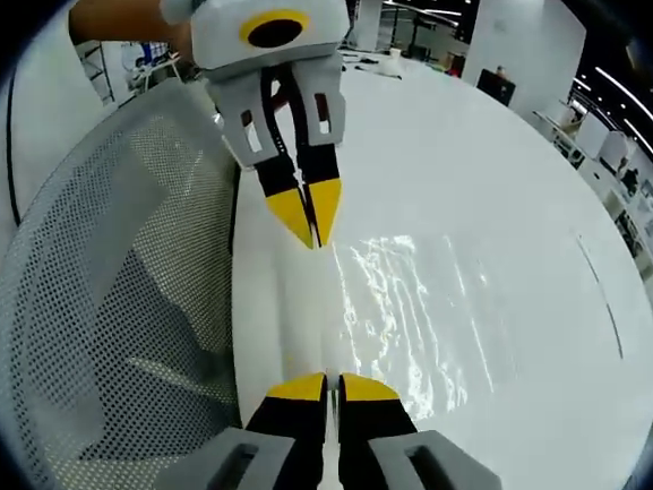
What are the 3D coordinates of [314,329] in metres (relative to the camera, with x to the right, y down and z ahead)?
(-0.010, 0.066, 0.177)

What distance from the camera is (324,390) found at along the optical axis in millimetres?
86

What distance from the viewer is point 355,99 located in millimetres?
485

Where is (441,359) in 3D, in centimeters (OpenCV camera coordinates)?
(9.5, 9.3, 16.3)

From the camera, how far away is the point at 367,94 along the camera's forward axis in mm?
514

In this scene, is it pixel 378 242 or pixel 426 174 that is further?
pixel 426 174

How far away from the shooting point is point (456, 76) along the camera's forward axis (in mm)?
1096

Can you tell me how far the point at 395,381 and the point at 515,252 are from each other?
0.227 meters

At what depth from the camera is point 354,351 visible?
0.167 metres

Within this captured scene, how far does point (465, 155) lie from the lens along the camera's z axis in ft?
1.200

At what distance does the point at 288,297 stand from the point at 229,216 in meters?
0.127

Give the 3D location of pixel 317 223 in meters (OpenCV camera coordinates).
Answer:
(-0.006, -0.014, 0.158)

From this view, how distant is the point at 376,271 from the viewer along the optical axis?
0.211m

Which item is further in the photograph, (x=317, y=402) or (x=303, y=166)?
(x=303, y=166)

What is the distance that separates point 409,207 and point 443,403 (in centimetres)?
20.8

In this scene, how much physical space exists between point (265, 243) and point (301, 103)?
13.6cm

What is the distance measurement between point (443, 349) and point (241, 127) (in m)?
0.220

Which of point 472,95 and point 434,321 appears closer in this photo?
point 434,321

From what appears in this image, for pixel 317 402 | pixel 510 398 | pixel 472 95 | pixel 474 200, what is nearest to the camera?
pixel 317 402

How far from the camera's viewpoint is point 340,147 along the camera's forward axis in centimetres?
33.4

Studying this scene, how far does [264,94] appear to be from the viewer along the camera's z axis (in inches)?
4.80

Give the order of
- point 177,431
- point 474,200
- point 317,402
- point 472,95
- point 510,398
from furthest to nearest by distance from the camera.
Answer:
1. point 472,95
2. point 474,200
3. point 510,398
4. point 177,431
5. point 317,402

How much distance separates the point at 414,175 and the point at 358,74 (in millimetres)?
621
